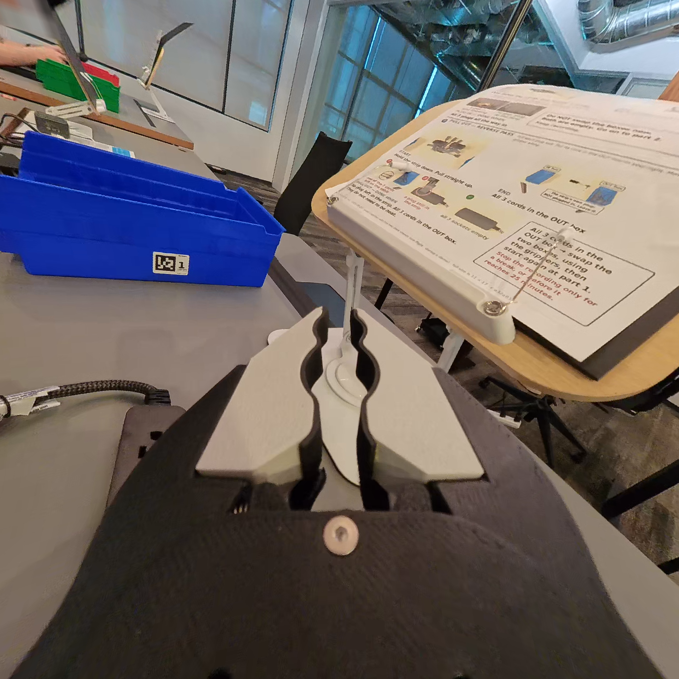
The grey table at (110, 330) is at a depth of 0.287 meters.
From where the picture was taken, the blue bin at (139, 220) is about 0.319 meters away.
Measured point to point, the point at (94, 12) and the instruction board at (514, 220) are 5.332 meters apart.
